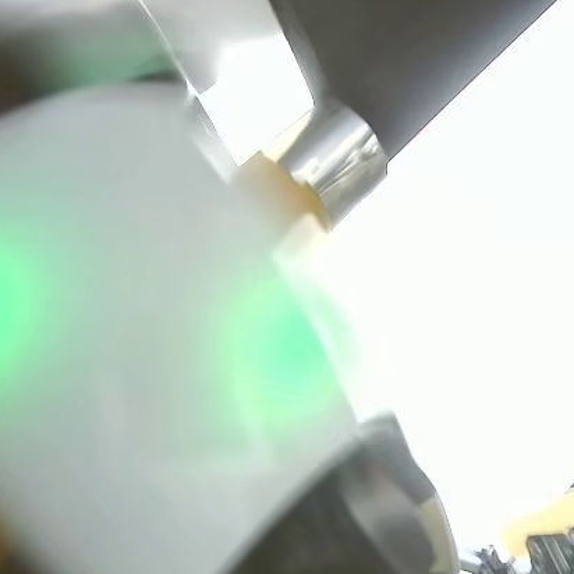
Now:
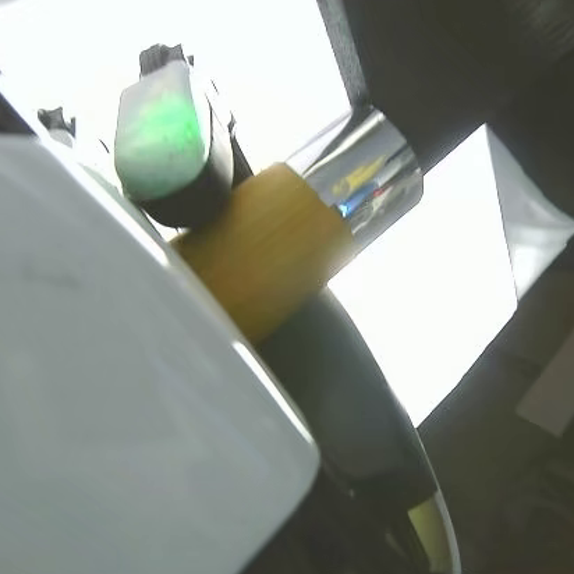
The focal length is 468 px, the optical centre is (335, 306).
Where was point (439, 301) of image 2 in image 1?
out of view
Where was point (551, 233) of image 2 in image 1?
out of view
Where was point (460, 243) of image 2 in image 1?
out of view
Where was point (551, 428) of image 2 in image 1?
out of view
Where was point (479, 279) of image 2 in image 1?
out of view
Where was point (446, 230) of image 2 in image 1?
out of view
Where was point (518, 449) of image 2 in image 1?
out of view
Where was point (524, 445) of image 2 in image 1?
out of view
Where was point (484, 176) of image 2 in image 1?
out of view
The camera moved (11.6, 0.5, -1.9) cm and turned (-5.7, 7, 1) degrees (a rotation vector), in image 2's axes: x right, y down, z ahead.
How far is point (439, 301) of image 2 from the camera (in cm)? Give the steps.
In image 1: out of view, so can't triangulate
Depth ≈ 62.1 cm
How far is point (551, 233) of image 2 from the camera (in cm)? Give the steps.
In image 1: out of view, so can't triangulate
Depth ≈ 67.3 cm
